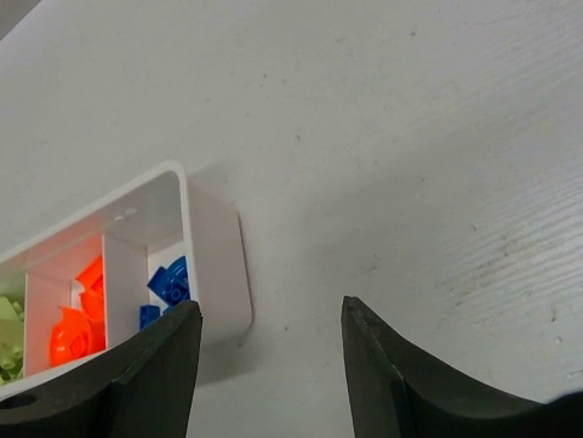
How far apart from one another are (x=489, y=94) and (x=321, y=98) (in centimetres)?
9.8

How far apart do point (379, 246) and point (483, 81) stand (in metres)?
0.098

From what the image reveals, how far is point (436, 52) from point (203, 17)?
0.203m

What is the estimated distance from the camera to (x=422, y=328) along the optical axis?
0.228 metres

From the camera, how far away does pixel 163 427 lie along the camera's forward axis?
10.0 cm

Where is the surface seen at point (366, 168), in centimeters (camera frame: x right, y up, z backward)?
(4.2, 2.8, -26.9)

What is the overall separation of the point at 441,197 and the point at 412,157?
0.093 ft

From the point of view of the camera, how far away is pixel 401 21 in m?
0.284

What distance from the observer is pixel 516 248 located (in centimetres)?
21.6

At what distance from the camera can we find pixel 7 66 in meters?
0.557

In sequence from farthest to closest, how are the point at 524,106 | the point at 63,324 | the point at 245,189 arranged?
the point at 63,324, the point at 245,189, the point at 524,106

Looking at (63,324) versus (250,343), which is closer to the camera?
(250,343)

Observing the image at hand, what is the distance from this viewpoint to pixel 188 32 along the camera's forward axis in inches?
15.33

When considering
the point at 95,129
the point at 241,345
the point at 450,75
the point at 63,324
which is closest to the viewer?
the point at 450,75

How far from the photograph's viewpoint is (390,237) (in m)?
0.250

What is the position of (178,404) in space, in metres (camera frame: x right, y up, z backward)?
(-0.027, -0.045, -0.114)

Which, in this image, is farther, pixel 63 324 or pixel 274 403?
pixel 63 324

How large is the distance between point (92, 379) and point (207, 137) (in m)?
0.274

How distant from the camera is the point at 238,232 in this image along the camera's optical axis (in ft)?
0.976

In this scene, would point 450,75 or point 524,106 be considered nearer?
point 524,106

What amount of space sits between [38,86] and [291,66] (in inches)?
12.79

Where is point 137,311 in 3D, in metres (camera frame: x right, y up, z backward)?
(-0.100, -0.060, -0.308)

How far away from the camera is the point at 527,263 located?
212 millimetres
